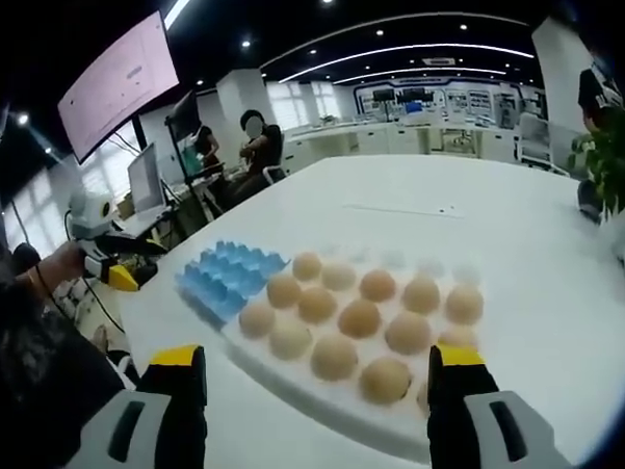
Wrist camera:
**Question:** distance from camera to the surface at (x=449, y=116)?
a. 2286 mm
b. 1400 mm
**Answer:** a. 2286 mm

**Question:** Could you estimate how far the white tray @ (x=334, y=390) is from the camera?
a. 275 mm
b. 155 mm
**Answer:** b. 155 mm

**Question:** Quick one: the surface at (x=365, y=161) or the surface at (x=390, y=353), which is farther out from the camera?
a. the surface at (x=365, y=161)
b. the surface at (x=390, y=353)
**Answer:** a. the surface at (x=365, y=161)

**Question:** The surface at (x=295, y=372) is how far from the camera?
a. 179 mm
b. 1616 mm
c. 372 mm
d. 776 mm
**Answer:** a. 179 mm

